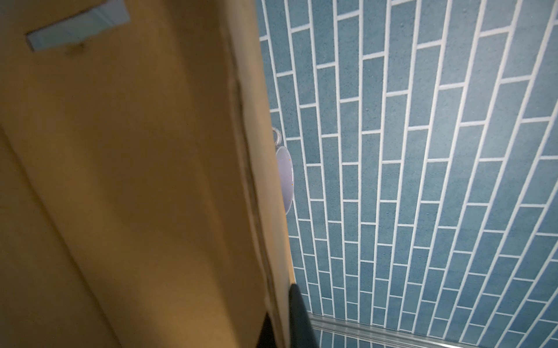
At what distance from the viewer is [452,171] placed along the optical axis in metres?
0.394

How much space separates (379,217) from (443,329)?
0.438 metres

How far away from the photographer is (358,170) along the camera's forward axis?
44.6 cm

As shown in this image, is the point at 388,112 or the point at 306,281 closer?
the point at 388,112

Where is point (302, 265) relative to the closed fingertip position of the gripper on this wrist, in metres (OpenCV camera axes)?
(0.062, 0.202, 0.544)

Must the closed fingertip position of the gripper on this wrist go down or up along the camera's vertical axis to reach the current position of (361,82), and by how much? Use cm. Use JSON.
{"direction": "up", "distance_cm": 22.7}

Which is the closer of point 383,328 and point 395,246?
point 395,246

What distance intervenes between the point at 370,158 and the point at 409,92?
13.2 centimetres

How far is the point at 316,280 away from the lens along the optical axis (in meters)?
0.652

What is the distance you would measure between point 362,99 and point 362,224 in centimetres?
28.6

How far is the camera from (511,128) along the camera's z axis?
13.28 inches

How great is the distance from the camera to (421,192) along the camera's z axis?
16.91 inches

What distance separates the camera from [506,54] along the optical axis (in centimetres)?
30.1

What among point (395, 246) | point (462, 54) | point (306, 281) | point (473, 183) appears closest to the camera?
point (462, 54)

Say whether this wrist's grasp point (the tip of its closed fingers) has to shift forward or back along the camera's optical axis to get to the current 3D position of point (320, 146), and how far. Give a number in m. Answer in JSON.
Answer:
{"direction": "forward", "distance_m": 0.354}

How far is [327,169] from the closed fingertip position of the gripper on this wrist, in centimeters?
39.5

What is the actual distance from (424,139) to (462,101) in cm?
7.7

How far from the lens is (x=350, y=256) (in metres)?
0.567

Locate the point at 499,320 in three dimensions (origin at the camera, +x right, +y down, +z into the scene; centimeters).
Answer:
(57.7, 34.5, 52.3)

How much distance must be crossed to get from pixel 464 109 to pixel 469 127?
34mm

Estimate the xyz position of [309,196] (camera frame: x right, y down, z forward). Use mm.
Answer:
(67, 35, 515)

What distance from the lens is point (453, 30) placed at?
1.003 ft

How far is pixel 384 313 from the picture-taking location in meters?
0.634

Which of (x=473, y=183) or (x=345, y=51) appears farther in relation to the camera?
(x=473, y=183)

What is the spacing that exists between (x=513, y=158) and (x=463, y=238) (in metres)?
0.185

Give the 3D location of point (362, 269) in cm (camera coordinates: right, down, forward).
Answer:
(23.0, 24.0, 57.6)

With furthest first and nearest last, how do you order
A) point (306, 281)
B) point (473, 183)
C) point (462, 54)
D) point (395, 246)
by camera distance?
point (306, 281) → point (395, 246) → point (473, 183) → point (462, 54)
